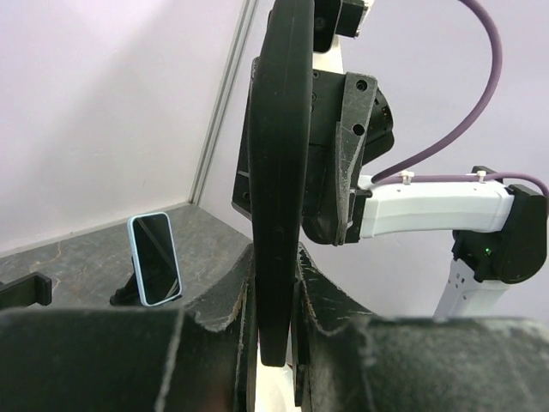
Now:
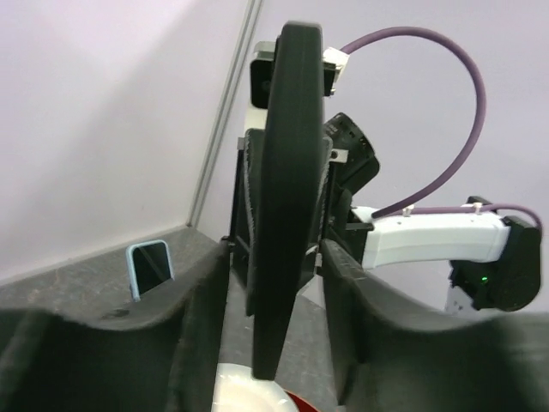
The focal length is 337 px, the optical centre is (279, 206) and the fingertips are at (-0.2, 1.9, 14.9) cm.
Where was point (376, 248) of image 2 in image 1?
[374, 216]
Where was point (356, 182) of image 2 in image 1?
[369, 152]
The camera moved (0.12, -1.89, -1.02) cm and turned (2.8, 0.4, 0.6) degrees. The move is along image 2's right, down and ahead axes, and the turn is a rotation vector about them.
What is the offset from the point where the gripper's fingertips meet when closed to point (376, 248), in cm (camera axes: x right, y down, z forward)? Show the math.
In image 1: (374, 216)
Lens distortion: small
Without the rotation = (374, 216) rotated by (-2.8, -0.4, -0.6) degrees = (372, 231)
Parallax in y = 231 - 248 = -17 px
Pixels from centre = 231 - 206 = 25 px
Depth = (focal length · move down - pixels from centre · move ahead) / parallax = (337 · (-1.89) - 25 · (-1.02)) / (-17) = (-636.93 - (-25.5)) / (-17) = -611.43 / (-17) = 36.0 cm
Right of the camera = (x - centre x) · depth / focal length = (376 - 279) · 36.0 / 337 = 10.4 cm
Down from the camera = (y - centre y) · depth / focal length = (248 - 206) · 36.0 / 337 = 4.5 cm
From the fingertips = (right, down, depth) - fingertips = (10.4, 4.5, 36.0) - (-0.2, 1.9, 14.9) = (10.6, 2.6, 21.1) cm
Would the fingertips close on that exact spot? no
